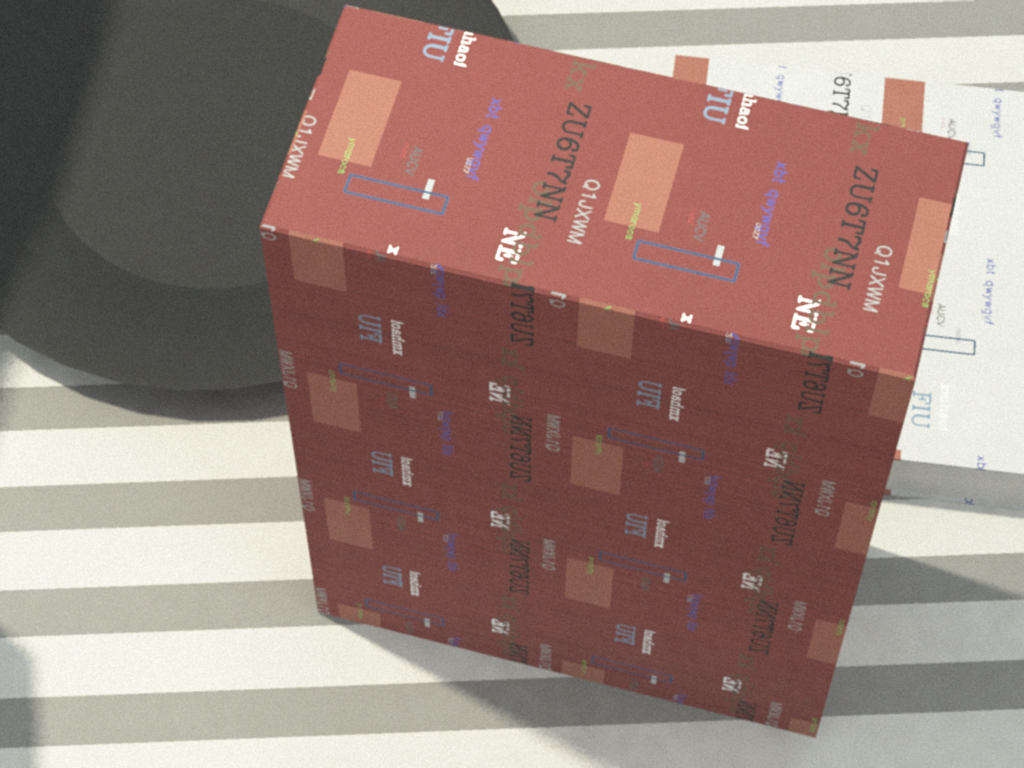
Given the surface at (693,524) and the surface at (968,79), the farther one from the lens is the surface at (968,79).
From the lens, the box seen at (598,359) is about 0.584 metres away.
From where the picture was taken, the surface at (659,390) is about 0.589 metres away.
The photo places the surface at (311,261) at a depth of 0.581 metres.
